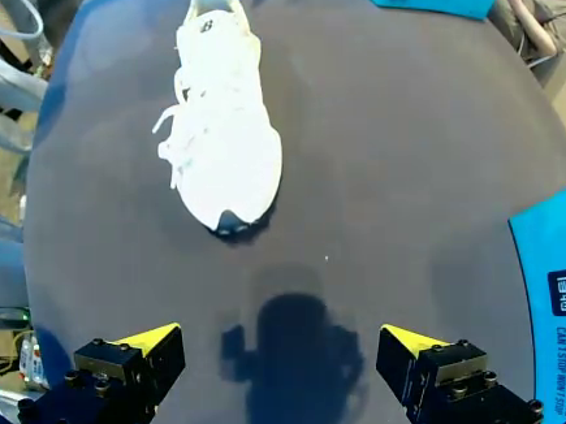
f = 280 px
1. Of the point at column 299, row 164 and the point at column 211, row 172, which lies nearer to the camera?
the point at column 211, row 172
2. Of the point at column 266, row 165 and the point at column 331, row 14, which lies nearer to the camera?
the point at column 266, row 165
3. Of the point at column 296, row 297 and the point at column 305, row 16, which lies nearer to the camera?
the point at column 296, row 297
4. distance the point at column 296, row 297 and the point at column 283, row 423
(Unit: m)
around 0.132 meters
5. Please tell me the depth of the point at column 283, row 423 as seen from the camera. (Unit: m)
around 0.209 meters
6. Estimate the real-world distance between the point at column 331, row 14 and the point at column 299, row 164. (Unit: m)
around 0.290 meters
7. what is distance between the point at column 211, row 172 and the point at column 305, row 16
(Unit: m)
around 0.325 meters
